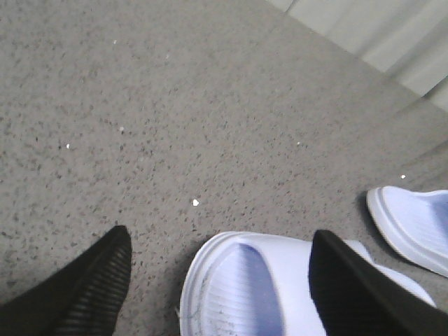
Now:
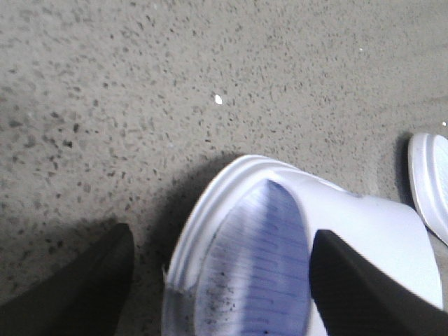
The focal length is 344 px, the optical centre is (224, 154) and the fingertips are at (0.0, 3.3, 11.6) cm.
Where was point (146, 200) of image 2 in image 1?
[160, 277]
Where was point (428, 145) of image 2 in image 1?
[380, 196]
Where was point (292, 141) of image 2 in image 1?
[261, 218]
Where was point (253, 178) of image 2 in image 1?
[225, 244]
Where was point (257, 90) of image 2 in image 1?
[223, 190]
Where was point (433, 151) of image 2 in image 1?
[385, 199]
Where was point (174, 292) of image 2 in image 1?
[186, 321]
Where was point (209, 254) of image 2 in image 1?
[205, 296]
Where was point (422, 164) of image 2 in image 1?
[380, 211]
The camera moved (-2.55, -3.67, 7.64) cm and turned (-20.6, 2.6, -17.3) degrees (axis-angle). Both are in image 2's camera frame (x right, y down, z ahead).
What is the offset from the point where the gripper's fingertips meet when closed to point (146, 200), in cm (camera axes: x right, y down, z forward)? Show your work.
Same point in image 1: (160, 277)
Lens distortion: small
Corrected for the turn = (160, 277) rotated by (20.6, -2.6, 17.3) degrees = (133, 125)
Parallax in y = 125 − 200 = -75 px
Pixels from centre = 125 − 154 = -29 px
Depth = (focal length × move down − pixels from centre × move ahead) ÷ parallax = (344 × (-3.67) − (-29) × 7.64) ÷ (-75) = (-1262.48 − (-221.56)) ÷ (-75) = -1040.92 ÷ (-75) = 13.9 cm
Right of the camera = (x − centre x) × depth ÷ focal length = (146 − 224) × 13.9 ÷ 344 = -3.2 cm
Down from the camera = (y − centre y) × depth ÷ focal length = (200 − 154) × 13.9 ÷ 344 = 1.9 cm
From the fingertips = (right, down, depth) − fingertips = (-3.2, 1.9, 13.9) − (0.0, 3.3, 11.6) = (-3.2, -1.4, 2.3) cm
Between the fingers? no
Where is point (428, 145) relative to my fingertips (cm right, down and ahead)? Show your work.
Same point in image 1: (380, 196)
Lens distortion: small
Corrected for the turn = (380, 196) rotated by (20.6, -2.6, 17.3) degrees = (361, 115)
Parallax in x = 361 − 428 = -67 px
Pixels from centre = 361 − 224 = 137 px
Depth = (focal length × move right − pixels from centre × move ahead) ÷ parallax = (344 × (-2.55) − 137 × 7.64) ÷ (-67) = (-877.2 − 1046.68) ÷ (-67) = -1923.88 ÷ (-67) = 28.7 cm
Right of the camera ≈ 16.8 cm
Down from the camera ≈ -0.7 cm
From the fingertips = (right, down, depth) − fingertips = (16.8, -0.7, 28.7) − (0.0, 3.3, 11.6) = (16.8, -4.0, 17.1) cm
Between the fingers? no
